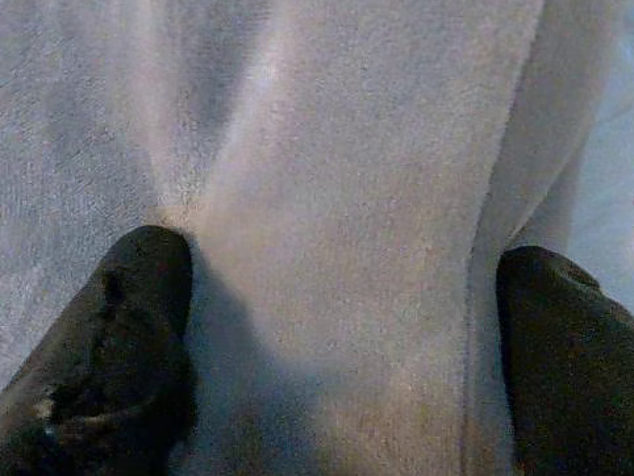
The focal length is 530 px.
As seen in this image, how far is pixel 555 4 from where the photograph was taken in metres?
0.069

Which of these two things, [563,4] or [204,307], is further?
[204,307]

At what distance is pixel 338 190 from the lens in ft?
0.272

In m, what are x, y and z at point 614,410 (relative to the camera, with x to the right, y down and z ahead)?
(0.036, 0.021, 0.067)

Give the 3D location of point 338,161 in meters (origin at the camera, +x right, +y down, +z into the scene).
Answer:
(0.003, -0.012, 0.082)

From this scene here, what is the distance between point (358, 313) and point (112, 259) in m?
0.039

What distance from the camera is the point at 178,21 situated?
8.4 centimetres

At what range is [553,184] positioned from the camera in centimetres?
9.1

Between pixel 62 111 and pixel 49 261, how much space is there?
1.08 inches

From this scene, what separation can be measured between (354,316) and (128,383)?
3.7 cm

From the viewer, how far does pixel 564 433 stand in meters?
0.074

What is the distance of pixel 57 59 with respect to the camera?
8.9 centimetres

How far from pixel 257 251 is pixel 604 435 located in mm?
56

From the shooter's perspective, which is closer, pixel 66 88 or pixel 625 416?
pixel 625 416

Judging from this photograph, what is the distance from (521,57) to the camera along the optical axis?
70 millimetres

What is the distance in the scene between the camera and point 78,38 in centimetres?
8.8

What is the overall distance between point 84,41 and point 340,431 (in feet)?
0.259

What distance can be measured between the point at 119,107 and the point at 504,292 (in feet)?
0.238

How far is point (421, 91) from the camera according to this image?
0.075m

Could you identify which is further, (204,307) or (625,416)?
(204,307)

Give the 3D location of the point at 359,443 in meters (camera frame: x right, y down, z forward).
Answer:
(0.007, 0.033, 0.087)
